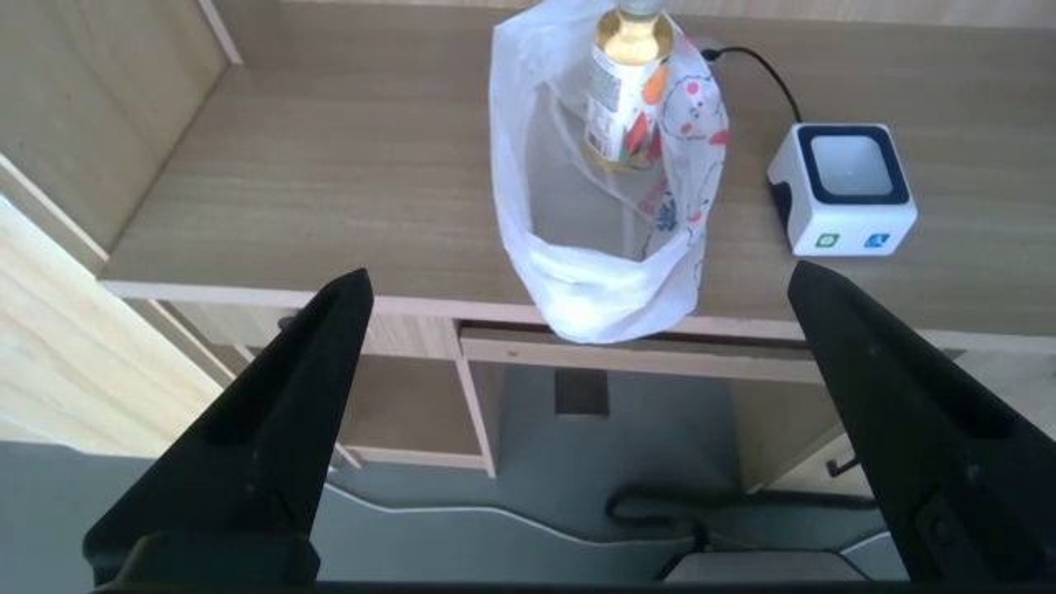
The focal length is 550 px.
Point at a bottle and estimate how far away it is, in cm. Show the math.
Position in the image: (632, 33)
Opposite edges: (591, 79), (663, 86)
Apparent size = √((663 - 591)² + (86 - 79)²) = 72 px
Physical size ≈ 6.5 cm
Distance = focal length · physical size / apparent size = 550 · 6.5 / 72 = 49.7 cm
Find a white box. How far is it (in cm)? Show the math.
Position in the image: (842, 195)
Opposite edges: (842, 124), (842, 254)
Apparent size = 254 - 124 = 130 px
Physical size ≈ 12.0 cm
Distance = focal length · physical size / apparent size = 550 · 12.0 / 130 = 50.8 cm
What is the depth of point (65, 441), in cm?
102.0
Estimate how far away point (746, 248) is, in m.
0.512
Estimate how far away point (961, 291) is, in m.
0.485
